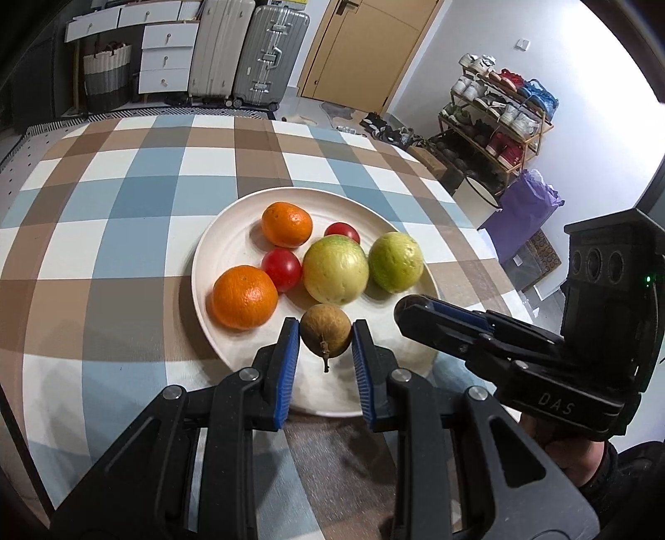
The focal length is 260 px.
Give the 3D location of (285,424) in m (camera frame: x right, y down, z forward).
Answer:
(-0.024, 0.100, 0.132)

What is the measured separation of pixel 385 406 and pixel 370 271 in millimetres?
149

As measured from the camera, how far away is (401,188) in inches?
14.84

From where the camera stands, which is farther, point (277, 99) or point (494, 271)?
point (277, 99)

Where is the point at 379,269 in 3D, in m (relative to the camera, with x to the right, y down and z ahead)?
(0.043, 0.008, 0.201)

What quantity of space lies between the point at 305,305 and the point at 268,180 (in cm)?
15.8

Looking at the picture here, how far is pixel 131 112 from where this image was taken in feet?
3.388

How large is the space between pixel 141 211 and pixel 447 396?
0.838ft

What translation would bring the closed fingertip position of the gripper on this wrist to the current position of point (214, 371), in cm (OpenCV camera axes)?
(-6.9, 3.4, 0.7)

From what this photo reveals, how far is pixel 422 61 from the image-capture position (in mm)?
1753

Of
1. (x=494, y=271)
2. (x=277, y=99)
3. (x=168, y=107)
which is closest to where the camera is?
(x=494, y=271)

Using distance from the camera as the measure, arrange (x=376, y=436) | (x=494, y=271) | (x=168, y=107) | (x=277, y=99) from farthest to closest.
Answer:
(x=277, y=99)
(x=168, y=107)
(x=494, y=271)
(x=376, y=436)

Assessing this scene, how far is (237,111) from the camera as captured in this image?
134.8 cm

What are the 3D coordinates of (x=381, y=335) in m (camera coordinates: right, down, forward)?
(0.044, 0.060, 0.194)

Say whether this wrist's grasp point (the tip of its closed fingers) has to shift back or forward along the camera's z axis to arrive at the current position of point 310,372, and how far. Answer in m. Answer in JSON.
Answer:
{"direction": "forward", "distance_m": 0.025}

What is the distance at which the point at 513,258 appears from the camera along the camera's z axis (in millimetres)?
1206

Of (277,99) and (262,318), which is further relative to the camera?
(277,99)

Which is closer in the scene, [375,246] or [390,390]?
[390,390]

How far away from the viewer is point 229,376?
0.257 feet

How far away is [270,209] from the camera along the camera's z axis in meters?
0.192

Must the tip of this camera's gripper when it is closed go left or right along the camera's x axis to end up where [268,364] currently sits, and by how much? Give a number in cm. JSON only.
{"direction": "left", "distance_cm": 2.1}

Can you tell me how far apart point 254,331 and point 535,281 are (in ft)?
5.140

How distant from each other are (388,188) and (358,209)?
0.135 meters

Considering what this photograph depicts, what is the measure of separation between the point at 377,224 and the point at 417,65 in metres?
2.562

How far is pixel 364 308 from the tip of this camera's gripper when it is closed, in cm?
8.1

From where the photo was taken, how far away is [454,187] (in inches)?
55.02

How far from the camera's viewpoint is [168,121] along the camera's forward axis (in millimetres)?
293
